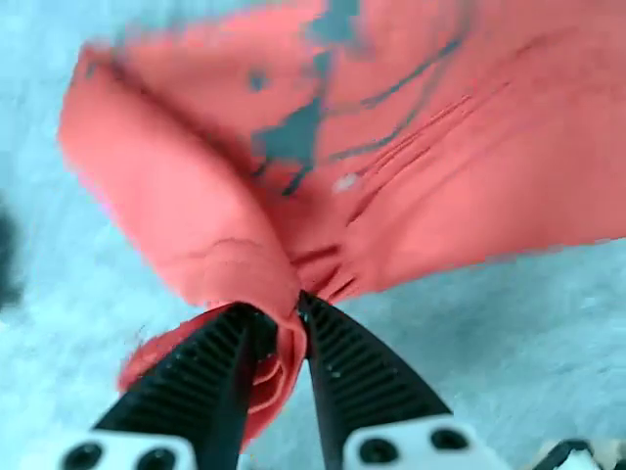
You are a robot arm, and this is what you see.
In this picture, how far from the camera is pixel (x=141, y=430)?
~7.9 centimeters
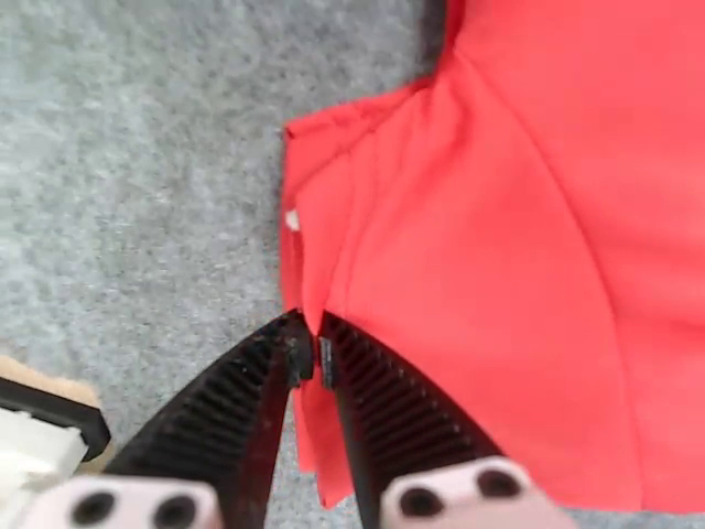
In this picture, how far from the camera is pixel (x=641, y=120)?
~10.8 centimeters
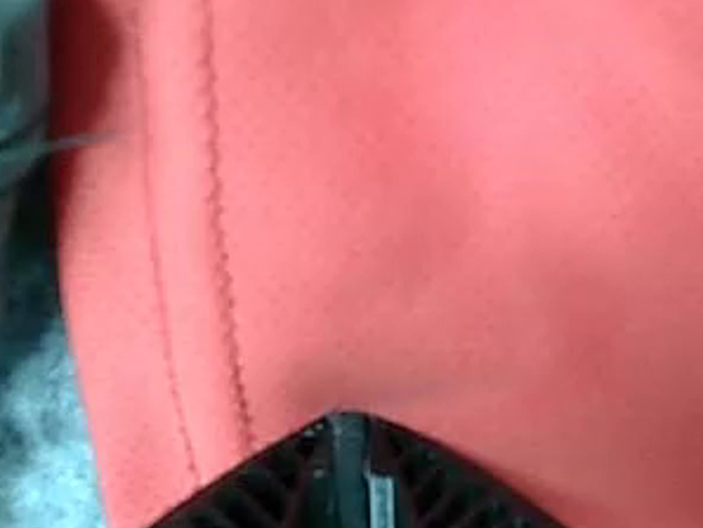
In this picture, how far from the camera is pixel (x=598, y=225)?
~11.2 centimeters
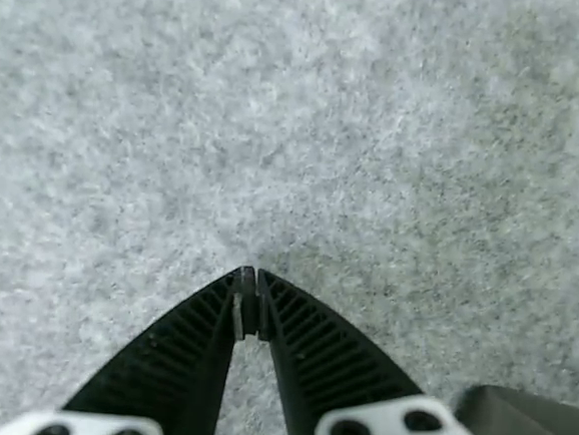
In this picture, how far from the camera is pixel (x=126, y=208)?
~12.8 centimeters
